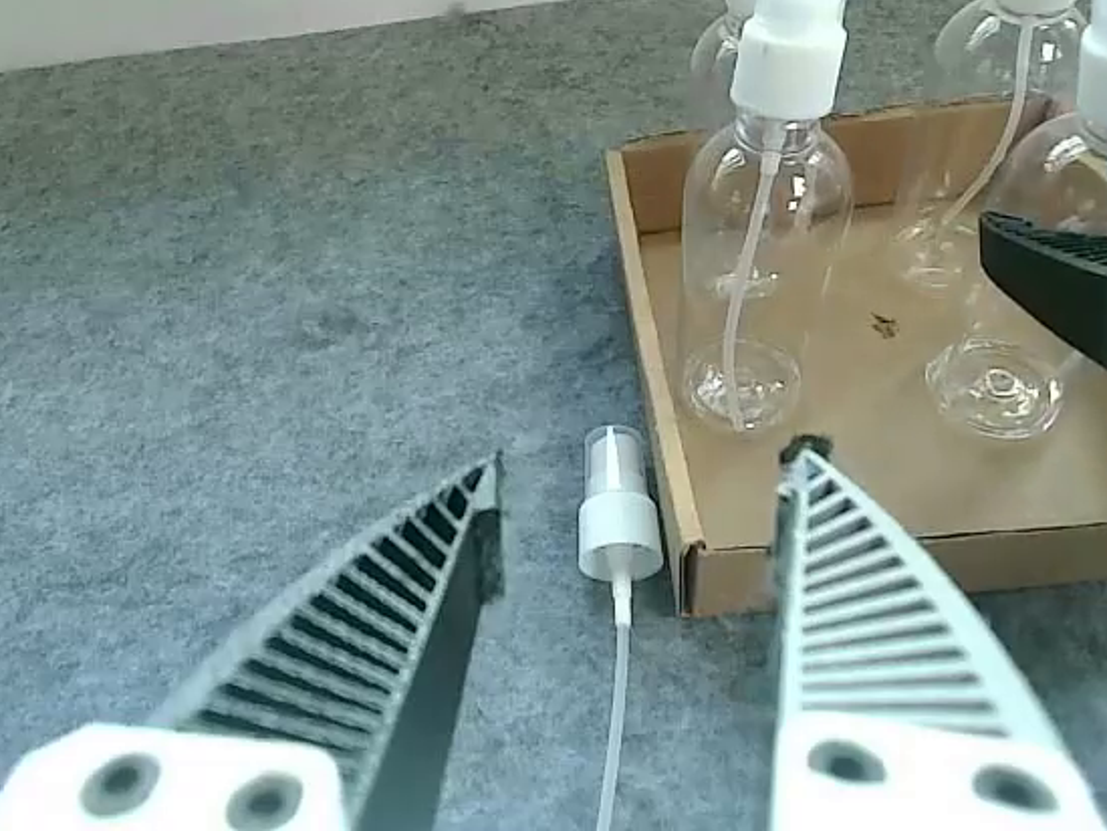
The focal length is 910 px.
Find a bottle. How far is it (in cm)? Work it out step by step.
Location: (767, 184)
Opposite edges: (693, 164), (848, 170)
Apparent size = √((848 − 693)² + (170 − 164)²) = 155 px
Actual size ≈ 3.8 cm
Depth = focal length × actual size / apparent size = 910 × 3.8 / 155 = 22.3 cm
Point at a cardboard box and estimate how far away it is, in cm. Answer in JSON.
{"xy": [1059, 527], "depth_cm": 20.8}
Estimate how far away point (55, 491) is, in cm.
29.4
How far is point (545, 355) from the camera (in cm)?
30.7
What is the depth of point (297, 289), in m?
0.341
